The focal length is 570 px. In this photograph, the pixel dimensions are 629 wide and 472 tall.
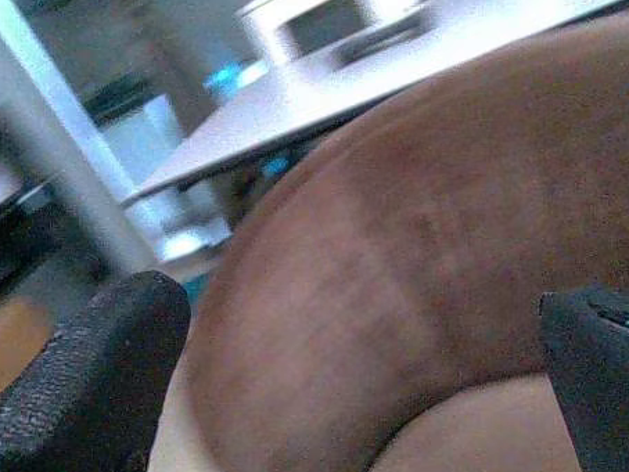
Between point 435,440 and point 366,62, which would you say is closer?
point 435,440

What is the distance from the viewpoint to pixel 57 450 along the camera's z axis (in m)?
0.060

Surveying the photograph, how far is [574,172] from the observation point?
565 mm

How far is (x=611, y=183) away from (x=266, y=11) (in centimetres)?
98.3

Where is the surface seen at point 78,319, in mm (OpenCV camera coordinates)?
(-34, 12, 79)

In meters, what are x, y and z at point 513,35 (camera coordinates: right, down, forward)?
(0.244, -0.245, 0.696)

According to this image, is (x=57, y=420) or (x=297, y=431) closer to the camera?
(x=57, y=420)

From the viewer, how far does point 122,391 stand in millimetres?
72

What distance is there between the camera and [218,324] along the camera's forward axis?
60.8cm

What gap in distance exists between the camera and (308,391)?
1.970ft

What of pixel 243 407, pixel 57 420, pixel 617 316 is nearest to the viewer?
pixel 57 420

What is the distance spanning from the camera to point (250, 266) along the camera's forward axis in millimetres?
633

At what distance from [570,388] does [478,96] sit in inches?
22.41

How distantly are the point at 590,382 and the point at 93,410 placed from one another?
70 mm

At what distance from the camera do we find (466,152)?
61.2 cm

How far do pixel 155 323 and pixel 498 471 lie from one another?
556 mm

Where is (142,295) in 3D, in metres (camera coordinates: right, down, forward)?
(-0.027, 0.009, 0.086)

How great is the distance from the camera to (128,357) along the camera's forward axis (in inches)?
2.92

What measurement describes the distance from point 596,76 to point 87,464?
0.604 meters

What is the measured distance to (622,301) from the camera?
86 mm

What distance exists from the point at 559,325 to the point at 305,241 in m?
0.547

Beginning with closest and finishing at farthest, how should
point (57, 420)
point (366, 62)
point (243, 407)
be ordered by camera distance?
point (57, 420) → point (243, 407) → point (366, 62)

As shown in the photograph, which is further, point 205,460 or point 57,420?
point 205,460
